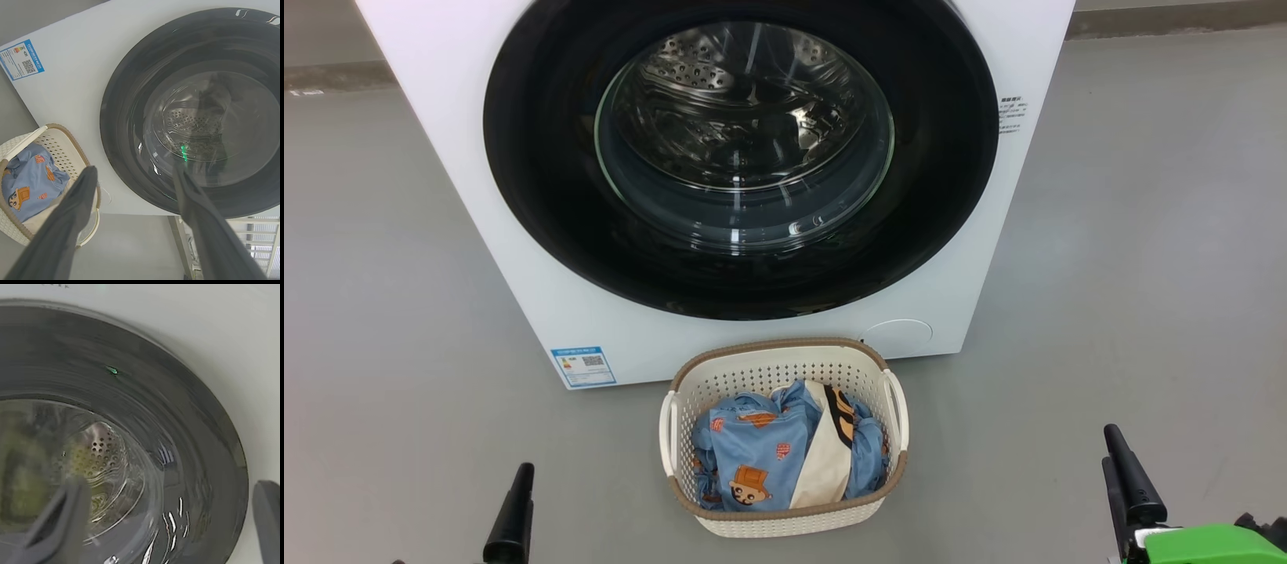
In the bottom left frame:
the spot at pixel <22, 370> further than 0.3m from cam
yes
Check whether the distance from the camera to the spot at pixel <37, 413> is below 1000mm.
yes
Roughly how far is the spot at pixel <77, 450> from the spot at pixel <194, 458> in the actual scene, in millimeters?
150mm
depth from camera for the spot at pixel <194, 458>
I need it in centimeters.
45cm
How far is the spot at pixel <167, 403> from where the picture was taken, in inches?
16in
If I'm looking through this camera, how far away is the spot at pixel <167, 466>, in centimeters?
47cm
